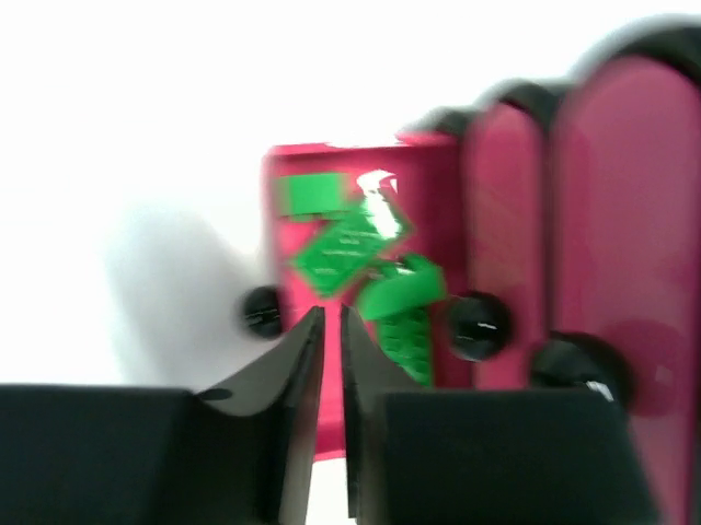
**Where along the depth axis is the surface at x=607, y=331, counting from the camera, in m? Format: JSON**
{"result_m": 0.123}

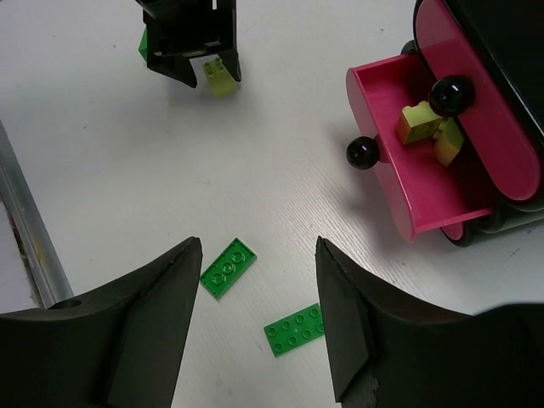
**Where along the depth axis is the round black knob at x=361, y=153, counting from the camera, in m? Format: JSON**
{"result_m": 0.297}

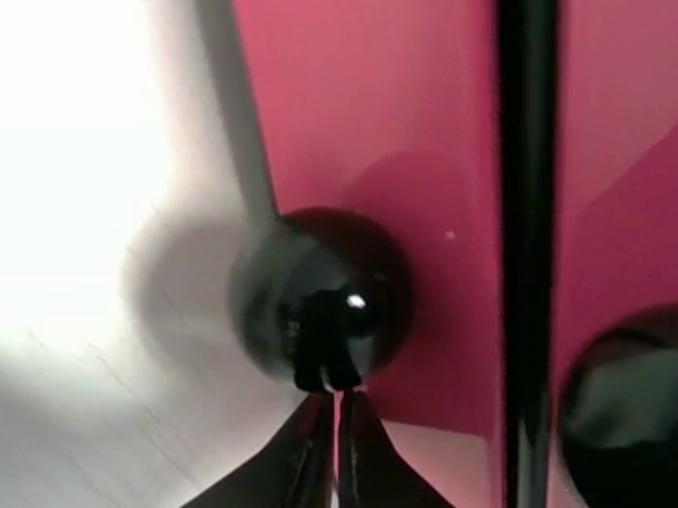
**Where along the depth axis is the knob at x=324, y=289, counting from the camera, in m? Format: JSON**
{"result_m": 0.106}

